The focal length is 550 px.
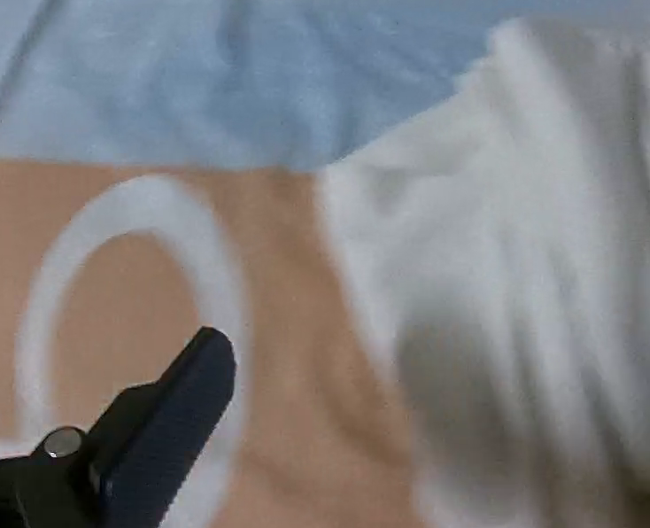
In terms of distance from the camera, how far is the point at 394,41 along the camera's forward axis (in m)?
0.253

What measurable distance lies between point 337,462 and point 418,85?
0.168 m

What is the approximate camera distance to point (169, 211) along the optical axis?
223 mm

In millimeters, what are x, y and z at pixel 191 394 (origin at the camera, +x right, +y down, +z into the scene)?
(-26, 25, 101)

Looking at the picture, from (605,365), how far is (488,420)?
0.046 meters

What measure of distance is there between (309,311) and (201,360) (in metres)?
0.098

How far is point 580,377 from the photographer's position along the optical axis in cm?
17.4

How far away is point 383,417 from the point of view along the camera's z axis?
0.185 metres

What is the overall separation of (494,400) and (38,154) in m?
0.229

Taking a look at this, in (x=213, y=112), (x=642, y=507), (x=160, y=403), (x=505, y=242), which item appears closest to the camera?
(x=160, y=403)

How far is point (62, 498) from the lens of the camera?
0.219ft

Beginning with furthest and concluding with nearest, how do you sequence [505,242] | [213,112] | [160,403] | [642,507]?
[213,112] → [505,242] → [642,507] → [160,403]

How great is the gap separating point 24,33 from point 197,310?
20.8 centimetres

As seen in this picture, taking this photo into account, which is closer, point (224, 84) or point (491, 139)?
point (491, 139)

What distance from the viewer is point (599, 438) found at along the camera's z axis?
0.165 m

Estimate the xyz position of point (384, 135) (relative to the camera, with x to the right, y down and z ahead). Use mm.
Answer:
(25, -54, 224)

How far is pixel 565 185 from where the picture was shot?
0.632 ft

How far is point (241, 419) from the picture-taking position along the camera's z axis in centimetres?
18.9

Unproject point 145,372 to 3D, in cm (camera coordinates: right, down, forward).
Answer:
(-6.9, 4.2, 19.8)

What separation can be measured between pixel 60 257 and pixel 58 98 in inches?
3.49

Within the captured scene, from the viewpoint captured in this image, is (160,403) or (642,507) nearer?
(160,403)

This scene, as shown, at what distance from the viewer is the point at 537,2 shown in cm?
26.0

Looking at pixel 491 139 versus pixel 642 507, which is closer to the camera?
pixel 642 507
